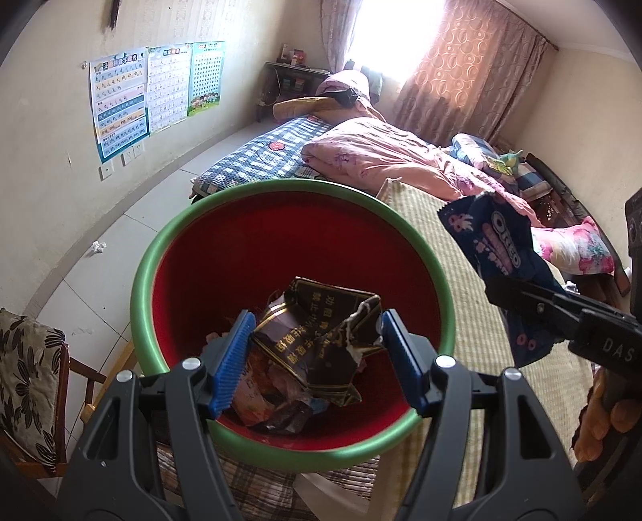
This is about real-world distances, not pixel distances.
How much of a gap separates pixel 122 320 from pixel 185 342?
1.004 metres

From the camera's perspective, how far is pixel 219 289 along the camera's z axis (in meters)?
0.236

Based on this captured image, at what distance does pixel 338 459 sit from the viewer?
89 mm

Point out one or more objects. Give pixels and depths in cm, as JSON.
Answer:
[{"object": "bin", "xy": [153, 265], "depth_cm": 13.2}, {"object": "stiffer crushed carton", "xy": [321, 341], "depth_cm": 11.0}]

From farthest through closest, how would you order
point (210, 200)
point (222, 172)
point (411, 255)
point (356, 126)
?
point (356, 126)
point (222, 172)
point (411, 255)
point (210, 200)

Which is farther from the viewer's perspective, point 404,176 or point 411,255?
point 404,176

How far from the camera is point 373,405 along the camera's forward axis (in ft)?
0.521

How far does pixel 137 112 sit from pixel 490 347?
167.9 centimetres

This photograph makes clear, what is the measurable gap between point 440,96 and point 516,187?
1.358 m

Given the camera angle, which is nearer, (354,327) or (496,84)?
(354,327)

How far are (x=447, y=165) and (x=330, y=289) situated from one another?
1.409m

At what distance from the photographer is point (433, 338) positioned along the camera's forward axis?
0.174m

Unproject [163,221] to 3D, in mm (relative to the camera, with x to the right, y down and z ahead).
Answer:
(-900, -171, 1214)

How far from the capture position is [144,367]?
0.286 feet

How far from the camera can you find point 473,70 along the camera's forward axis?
1672 mm

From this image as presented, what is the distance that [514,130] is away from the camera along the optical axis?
1891 mm

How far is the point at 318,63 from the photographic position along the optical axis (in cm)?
218.0

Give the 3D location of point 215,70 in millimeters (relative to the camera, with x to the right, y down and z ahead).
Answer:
(-791, -1377, 1379)
